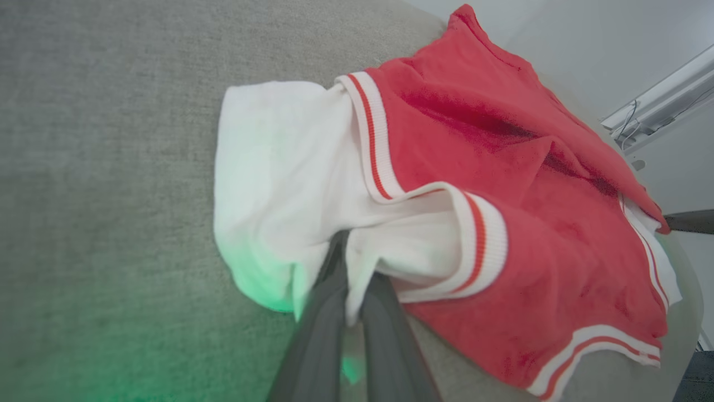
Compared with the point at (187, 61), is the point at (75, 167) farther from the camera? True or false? false
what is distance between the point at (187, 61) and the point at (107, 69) 2.4 cm
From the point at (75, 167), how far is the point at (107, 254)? 2.5 cm
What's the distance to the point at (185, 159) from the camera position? 8.3 cm
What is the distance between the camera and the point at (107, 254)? 6.6 cm
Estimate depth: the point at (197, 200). 8.0 cm
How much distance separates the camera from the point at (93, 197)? 6.7 cm
